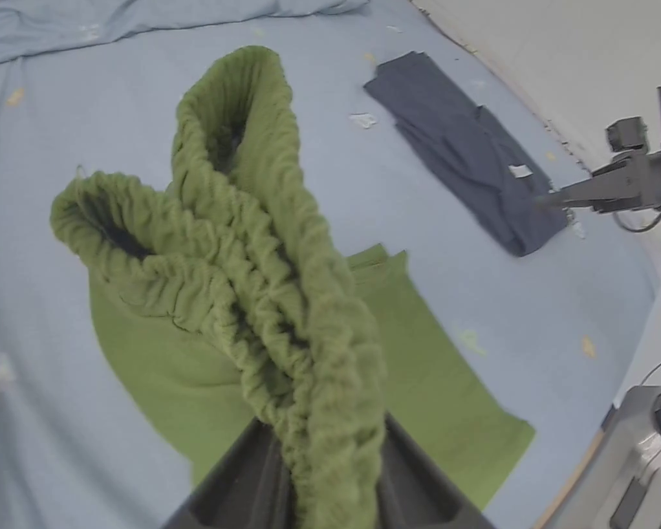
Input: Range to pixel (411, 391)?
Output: Roughly 31.1 centimetres.
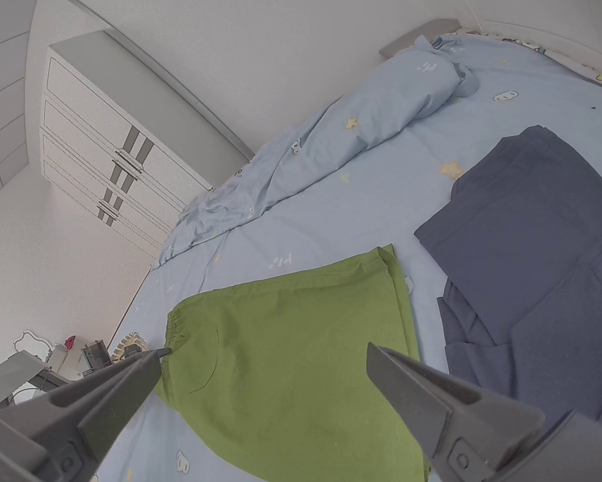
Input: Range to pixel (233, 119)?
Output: Roughly 146.4 centimetres.
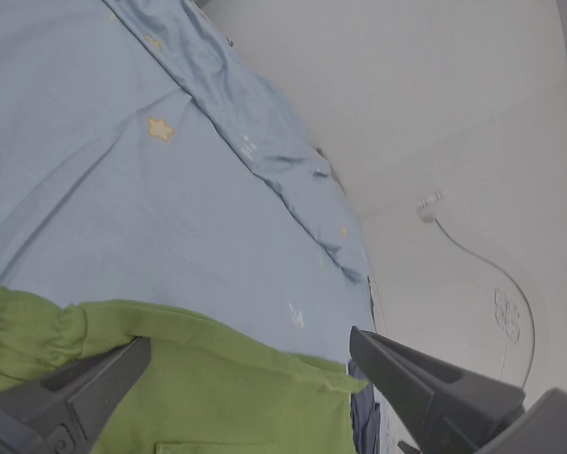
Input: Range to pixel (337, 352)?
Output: Roughly 41.3 centimetres.
